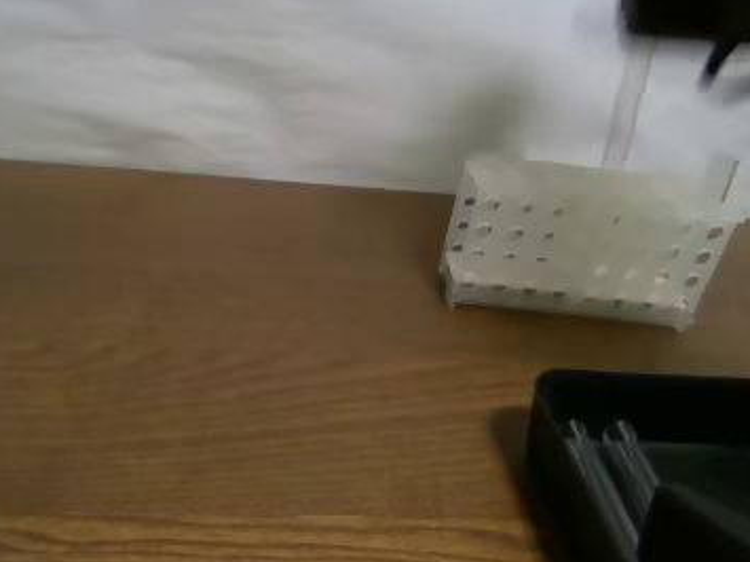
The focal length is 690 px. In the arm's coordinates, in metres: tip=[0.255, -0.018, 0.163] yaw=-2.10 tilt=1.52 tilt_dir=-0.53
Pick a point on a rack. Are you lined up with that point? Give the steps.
Rack: at (594, 254)
Spot straight below the gripper: below the picture
Error right in the picture ≈ 0.210 m
Error up in the picture ≈ 0.368 m
Picture right, in the arm's axes = (cos(yaw), sin(yaw)) = (cos(-2.10), sin(-2.10)) = (-0.505, -0.863)
Picture up, in the arm's axes = (-sin(yaw), cos(yaw)) = (0.863, -0.505)
Move = error right × picture right + error up × picture up = 0.210 × (-0.505, -0.863) + 0.368 × (0.863, -0.505) = (0.212, -0.367) m
New position = tip + move = (0.255, -0.018) + (0.212, -0.367) = (0.467, -0.385) m
Distance to move = √(0.212² + (-0.367)²) = 0.424 m
Lined up (within 0.02 m)? 0.424 ≥ 0.02, so no
